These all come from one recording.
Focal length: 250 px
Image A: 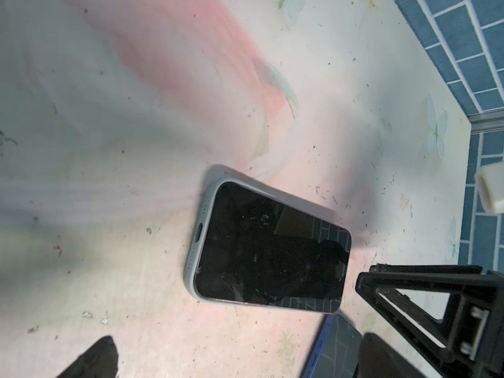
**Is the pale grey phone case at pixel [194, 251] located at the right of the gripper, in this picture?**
No

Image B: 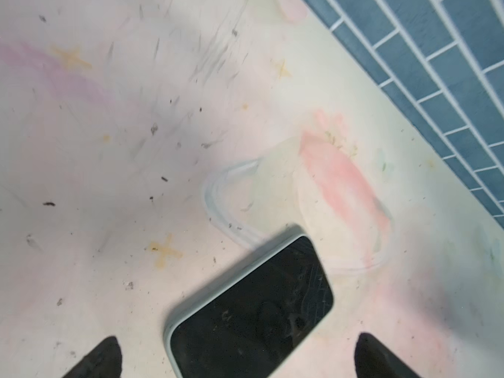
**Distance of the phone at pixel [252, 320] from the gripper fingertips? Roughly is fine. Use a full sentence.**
From the end effector fingertips to the phone at pixel [252, 320] it is 101 mm.

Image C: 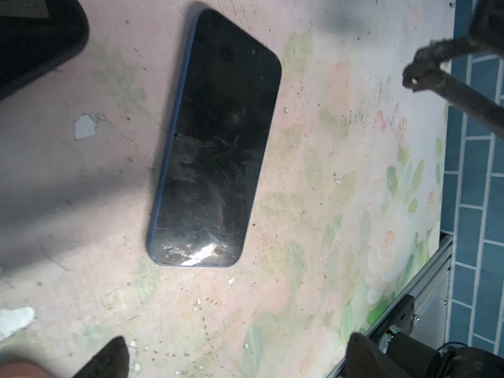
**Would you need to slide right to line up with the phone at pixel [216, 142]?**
No

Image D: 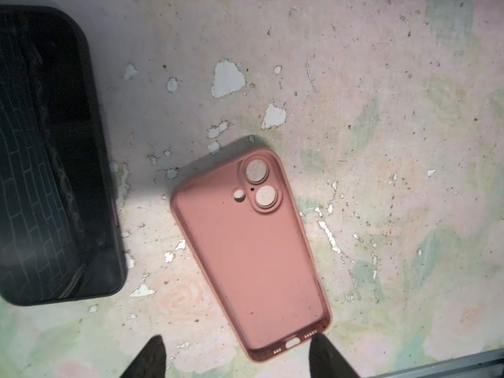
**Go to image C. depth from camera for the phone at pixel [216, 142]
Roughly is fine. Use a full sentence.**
The depth at the phone at pixel [216, 142] is 164 mm.

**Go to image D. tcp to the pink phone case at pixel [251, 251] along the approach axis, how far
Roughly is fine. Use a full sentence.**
The pink phone case at pixel [251, 251] lies ahead of the gripper tips, along the gripper axis, by 83 mm.

